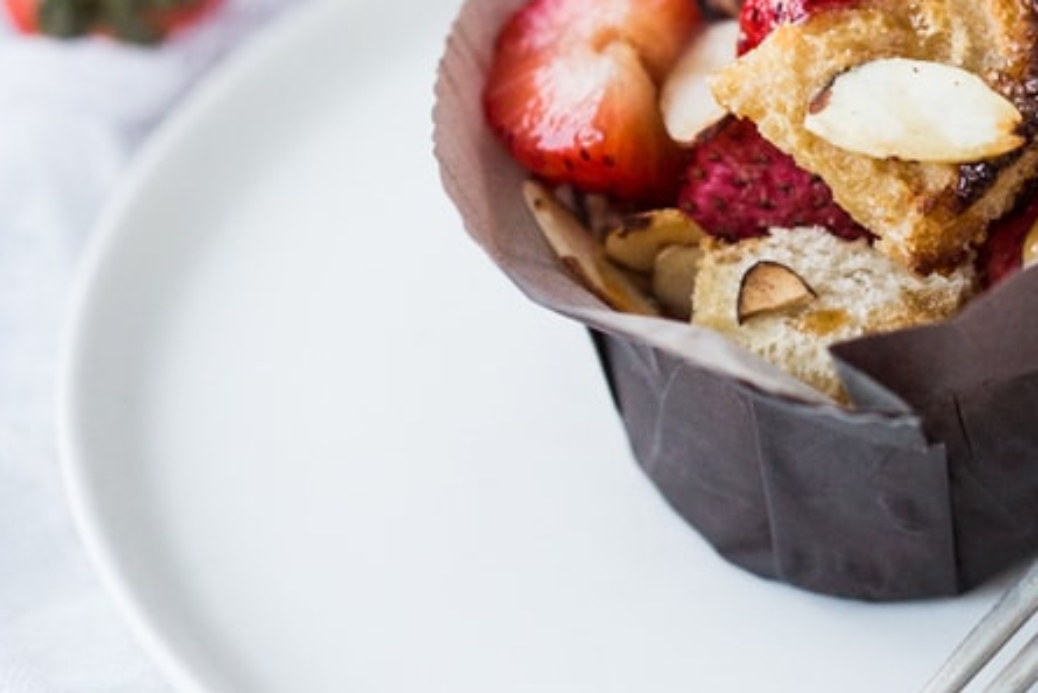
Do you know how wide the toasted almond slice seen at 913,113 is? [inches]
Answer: 0.4 inches
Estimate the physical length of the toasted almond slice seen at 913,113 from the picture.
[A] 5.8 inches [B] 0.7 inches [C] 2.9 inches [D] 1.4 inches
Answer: [B]
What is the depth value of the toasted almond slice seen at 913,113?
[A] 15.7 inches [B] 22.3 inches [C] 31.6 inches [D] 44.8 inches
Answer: [A]
